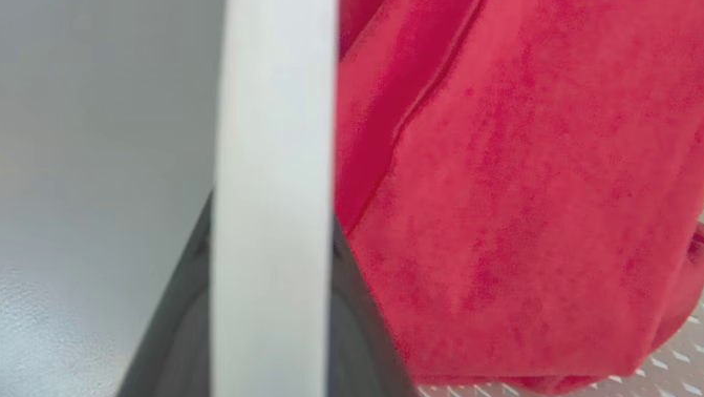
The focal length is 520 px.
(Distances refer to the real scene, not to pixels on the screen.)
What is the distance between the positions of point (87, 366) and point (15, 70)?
16.7 centimetres

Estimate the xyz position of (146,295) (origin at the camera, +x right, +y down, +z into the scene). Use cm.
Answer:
(-11.6, 5.6, 28.0)

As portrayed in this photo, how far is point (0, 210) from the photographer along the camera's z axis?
23.3 cm

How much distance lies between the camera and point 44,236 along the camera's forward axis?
0.247 m

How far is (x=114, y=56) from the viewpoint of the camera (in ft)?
0.779

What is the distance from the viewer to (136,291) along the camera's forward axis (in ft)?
0.908

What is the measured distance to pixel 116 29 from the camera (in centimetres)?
23.5

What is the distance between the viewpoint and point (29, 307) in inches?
9.92

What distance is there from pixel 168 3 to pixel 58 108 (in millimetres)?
77

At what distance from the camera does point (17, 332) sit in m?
0.252

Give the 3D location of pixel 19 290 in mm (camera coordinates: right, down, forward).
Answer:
(-175, 50, 248)

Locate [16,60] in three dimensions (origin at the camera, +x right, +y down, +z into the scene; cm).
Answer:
(-16.1, -6.6, 21.8)

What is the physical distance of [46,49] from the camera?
0.732 ft

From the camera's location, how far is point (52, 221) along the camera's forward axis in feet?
0.810
